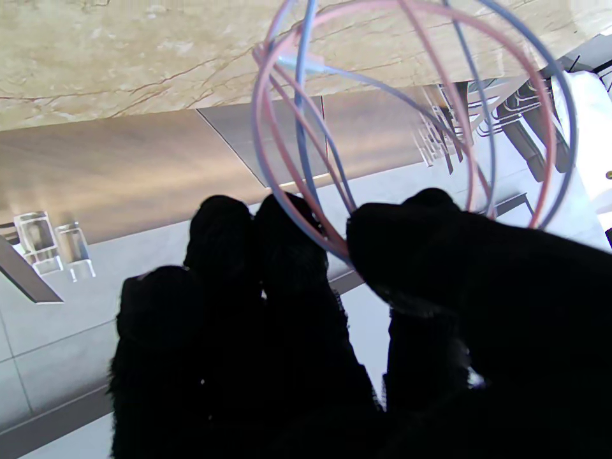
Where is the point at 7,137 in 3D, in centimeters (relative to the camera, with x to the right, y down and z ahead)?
(-30.5, -9.4, 36.9)

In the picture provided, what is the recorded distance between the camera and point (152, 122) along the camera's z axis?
1.452 feet

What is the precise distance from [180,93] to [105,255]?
20.2 centimetres

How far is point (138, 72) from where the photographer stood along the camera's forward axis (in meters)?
0.344

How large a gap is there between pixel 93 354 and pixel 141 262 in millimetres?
107

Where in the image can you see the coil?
(401, 96)

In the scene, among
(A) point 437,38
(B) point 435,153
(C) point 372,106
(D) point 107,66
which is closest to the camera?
(D) point 107,66

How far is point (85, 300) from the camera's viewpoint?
0.386 meters

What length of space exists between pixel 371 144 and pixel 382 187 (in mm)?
84

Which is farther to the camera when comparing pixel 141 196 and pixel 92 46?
pixel 141 196

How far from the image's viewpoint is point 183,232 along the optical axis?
0.450m

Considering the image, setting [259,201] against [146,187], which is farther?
[259,201]

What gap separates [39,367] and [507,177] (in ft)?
3.290

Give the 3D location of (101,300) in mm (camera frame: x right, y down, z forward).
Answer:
(-224, 78, 392)

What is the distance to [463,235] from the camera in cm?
6.4

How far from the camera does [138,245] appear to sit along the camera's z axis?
423 millimetres

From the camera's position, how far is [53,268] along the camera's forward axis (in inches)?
14.97

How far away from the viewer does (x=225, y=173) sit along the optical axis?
1.626 feet
